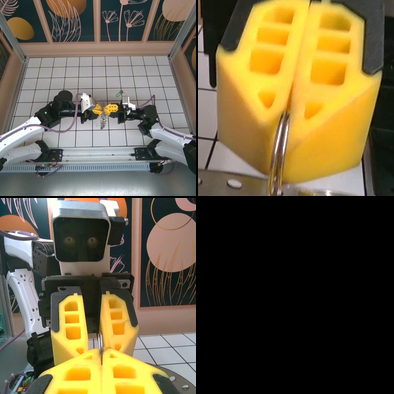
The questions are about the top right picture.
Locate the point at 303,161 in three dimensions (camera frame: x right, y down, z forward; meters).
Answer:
(0.002, 0.017, 0.089)

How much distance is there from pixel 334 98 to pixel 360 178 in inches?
14.04

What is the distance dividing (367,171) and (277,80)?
14.49 inches

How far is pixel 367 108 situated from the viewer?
0.099 m

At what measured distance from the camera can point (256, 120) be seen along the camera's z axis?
8.7cm

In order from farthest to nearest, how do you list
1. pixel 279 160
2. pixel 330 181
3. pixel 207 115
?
1. pixel 207 115
2. pixel 330 181
3. pixel 279 160

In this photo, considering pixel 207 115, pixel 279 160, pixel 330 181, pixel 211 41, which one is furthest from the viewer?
pixel 207 115

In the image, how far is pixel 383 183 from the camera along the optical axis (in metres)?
0.413

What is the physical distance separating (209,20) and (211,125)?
0.335 meters

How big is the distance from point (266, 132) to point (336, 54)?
3.5 cm

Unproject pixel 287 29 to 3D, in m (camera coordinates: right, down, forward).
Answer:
(-0.003, -0.022, 0.109)

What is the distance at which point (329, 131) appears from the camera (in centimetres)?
9.1

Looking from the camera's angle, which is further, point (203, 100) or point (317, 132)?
point (203, 100)

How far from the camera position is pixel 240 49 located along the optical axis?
0.102 m

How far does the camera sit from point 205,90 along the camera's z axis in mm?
520

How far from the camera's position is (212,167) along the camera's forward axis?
41.5cm

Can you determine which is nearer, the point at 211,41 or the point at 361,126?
the point at 361,126

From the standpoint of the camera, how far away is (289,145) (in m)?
0.084

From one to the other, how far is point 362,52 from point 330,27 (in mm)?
20

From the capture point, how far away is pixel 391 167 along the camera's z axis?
432 millimetres

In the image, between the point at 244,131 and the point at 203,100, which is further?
the point at 203,100

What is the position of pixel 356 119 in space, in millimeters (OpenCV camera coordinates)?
(17, 6, 97)

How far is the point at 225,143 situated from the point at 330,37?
48 mm
